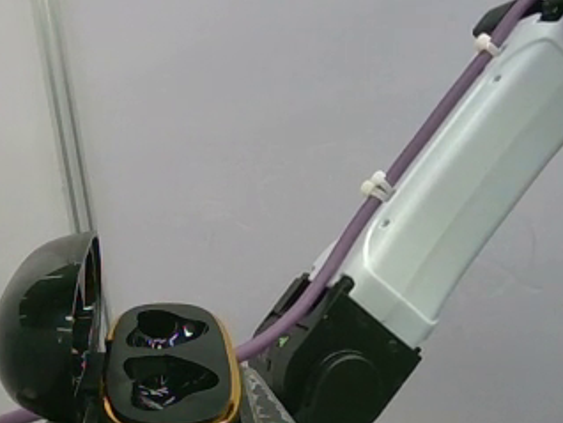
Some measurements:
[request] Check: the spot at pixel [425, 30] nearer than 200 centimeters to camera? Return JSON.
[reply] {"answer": true}
